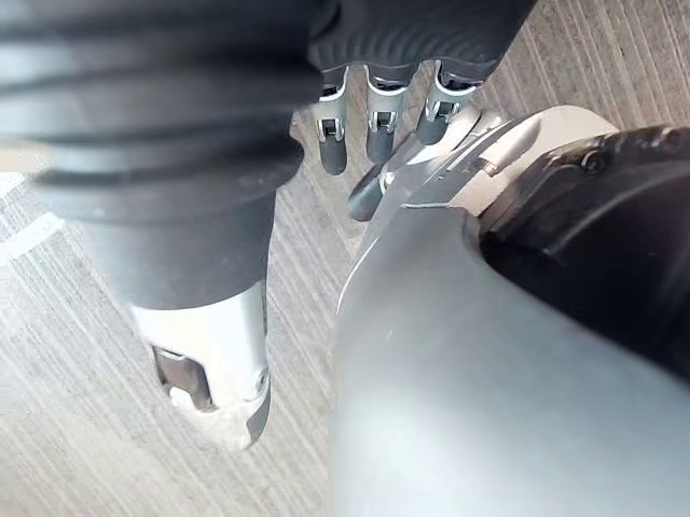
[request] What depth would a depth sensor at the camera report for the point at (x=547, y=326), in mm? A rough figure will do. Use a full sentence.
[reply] The point at (x=547, y=326) appears at a camera distance of 85 mm.
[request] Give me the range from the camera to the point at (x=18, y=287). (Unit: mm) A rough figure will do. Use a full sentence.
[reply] The distance between the lens and the point at (x=18, y=287) is 723 mm.
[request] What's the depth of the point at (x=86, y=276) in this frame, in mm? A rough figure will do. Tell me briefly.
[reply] The point at (x=86, y=276) is at a depth of 682 mm.
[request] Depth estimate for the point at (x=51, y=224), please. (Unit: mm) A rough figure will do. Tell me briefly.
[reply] The point at (x=51, y=224) sits 667 mm from the camera.
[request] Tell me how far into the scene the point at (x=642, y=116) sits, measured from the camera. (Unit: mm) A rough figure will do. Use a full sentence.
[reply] Looking through the camera, the point at (x=642, y=116) is about 513 mm away.
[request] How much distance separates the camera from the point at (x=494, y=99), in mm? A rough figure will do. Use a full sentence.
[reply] From where the picture was taken, the point at (x=494, y=99) is about 537 mm away.
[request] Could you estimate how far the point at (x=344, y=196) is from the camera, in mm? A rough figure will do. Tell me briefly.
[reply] The camera depth at the point at (x=344, y=196) is 585 mm.
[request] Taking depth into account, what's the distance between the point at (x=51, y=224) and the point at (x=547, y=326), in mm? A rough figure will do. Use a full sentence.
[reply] The distance of the point at (x=51, y=224) from the point at (x=547, y=326) is about 873 mm.
